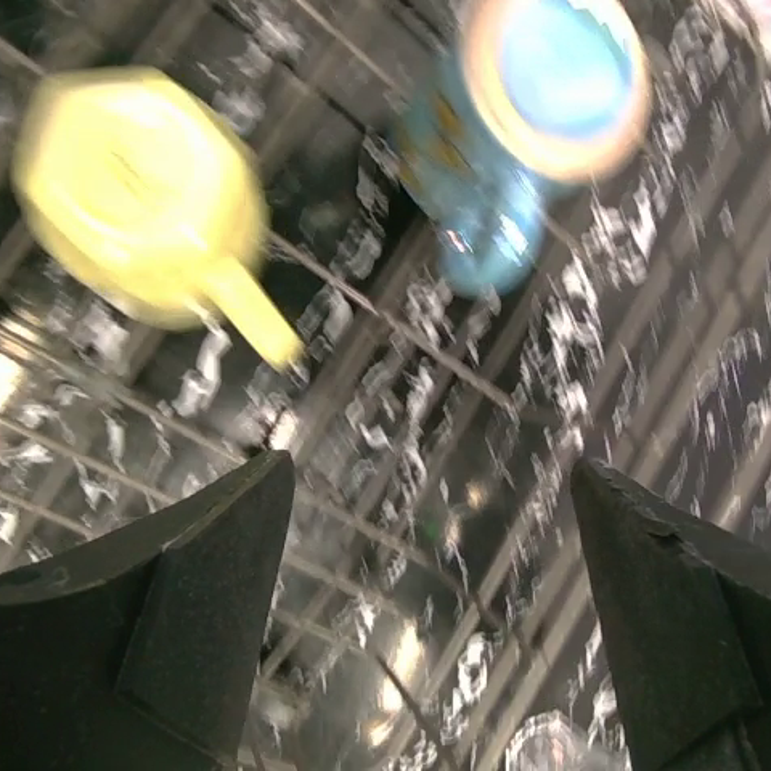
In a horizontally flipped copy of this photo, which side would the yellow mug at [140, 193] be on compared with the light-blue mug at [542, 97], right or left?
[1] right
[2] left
1
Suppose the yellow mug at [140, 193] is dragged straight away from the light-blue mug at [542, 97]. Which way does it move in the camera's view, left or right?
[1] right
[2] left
2
